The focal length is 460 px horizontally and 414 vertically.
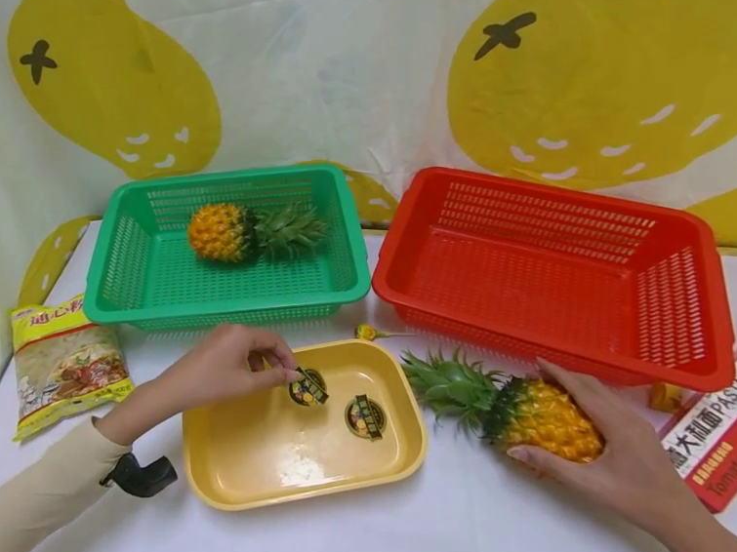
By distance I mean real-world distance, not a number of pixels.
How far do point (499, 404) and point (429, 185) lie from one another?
0.33 meters

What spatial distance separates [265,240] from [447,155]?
11.39 inches

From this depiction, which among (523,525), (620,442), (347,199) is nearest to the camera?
(620,442)

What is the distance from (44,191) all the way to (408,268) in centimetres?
54.4

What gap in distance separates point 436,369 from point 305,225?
10.35 inches

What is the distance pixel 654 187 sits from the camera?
2.134 ft

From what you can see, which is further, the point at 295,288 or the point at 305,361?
the point at 295,288

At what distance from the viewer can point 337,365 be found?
569 millimetres

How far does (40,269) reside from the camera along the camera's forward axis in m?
0.62

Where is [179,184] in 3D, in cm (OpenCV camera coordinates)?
(-28.5, -15.4, 64.9)

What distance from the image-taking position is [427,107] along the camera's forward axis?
0.58 m

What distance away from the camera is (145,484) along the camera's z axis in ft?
1.28

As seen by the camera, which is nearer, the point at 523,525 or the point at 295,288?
the point at 523,525

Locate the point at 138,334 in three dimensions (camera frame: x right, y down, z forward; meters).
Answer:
(-0.311, 0.091, 0.584)

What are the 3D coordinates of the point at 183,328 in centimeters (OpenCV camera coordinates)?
(-24.7, 8.0, 58.7)

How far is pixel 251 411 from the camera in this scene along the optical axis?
548 millimetres

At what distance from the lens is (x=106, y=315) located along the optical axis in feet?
1.66

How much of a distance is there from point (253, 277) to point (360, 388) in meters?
0.23

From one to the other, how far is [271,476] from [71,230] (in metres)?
0.53

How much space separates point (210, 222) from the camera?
0.60 m

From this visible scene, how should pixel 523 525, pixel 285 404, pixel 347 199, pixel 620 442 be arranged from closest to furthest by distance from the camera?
pixel 620 442
pixel 523 525
pixel 285 404
pixel 347 199

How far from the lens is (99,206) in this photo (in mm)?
724

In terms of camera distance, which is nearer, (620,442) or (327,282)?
(620,442)
